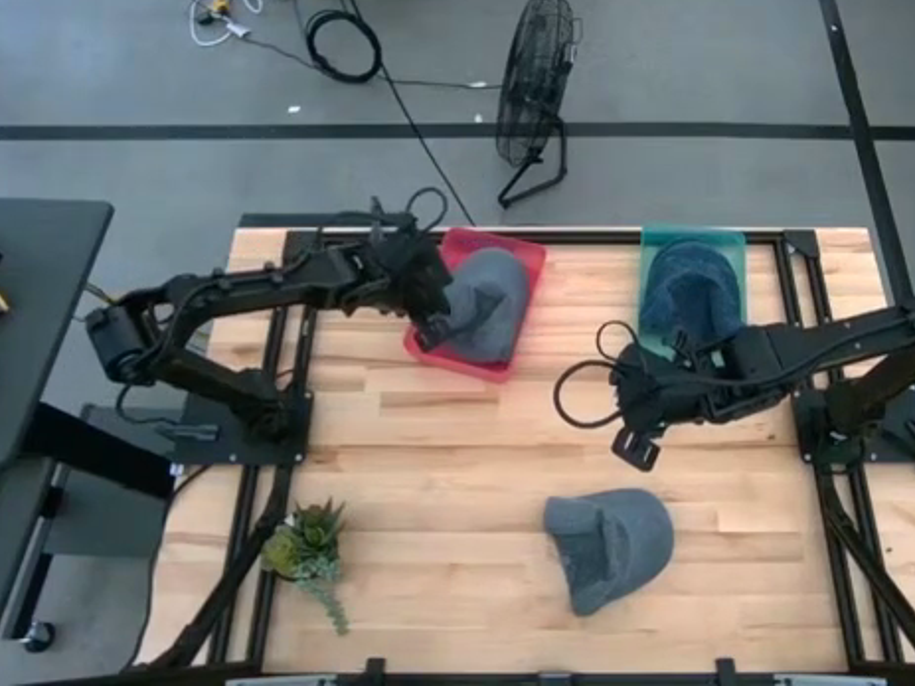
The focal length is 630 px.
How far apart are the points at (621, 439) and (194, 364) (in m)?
0.532
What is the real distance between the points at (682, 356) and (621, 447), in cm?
14.2
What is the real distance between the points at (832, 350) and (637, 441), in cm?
23.7
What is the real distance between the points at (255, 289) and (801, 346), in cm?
60.2
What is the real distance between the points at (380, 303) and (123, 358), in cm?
31.5
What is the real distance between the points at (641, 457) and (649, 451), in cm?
1.3
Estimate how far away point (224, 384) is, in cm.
83.0
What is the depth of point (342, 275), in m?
0.803
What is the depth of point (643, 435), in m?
0.737
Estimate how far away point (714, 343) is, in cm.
64.1
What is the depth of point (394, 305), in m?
0.915
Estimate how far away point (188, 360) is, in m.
0.770
